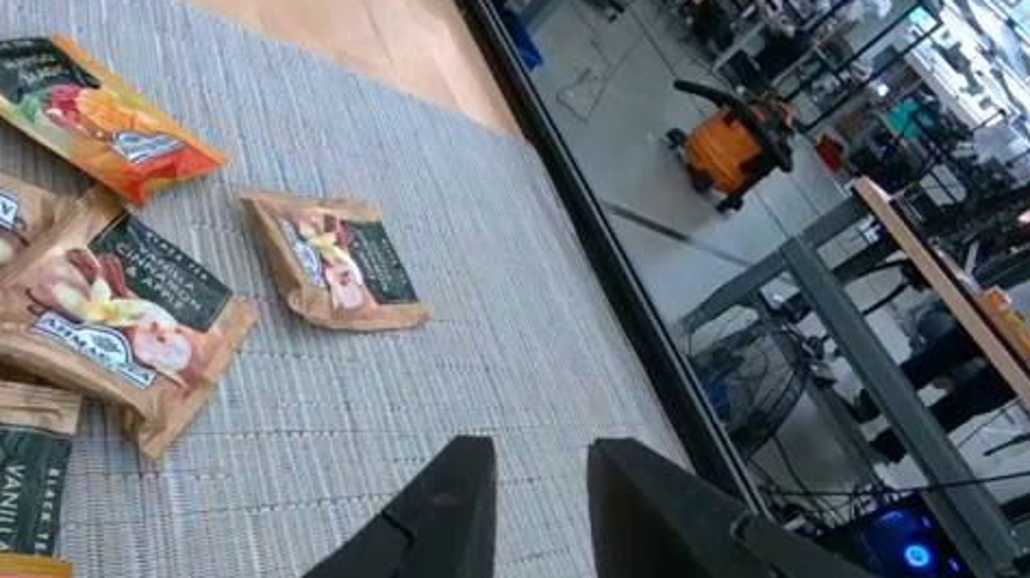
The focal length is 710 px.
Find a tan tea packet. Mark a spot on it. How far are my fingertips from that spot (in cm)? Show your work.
Where the fingertips would meet: pixel (541, 452), depth ≈ 10.9 cm
Tan tea packet: pixel (109, 316), depth ≈ 20.3 cm
Ahead = object depth − fingertip depth = 20.3 − 10.9 = 9.4 cm
Right of the fingertips ≈ -11.6 cm
Down from the fingertips ≈ -2.3 cm
Straight-line distance = √(ahead² + right² + down²) = √(9.4² + (-11.6)² + (-2.3)²) = 15.1 cm
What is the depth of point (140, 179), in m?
0.233
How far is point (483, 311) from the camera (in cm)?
34.8
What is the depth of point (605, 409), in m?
0.368
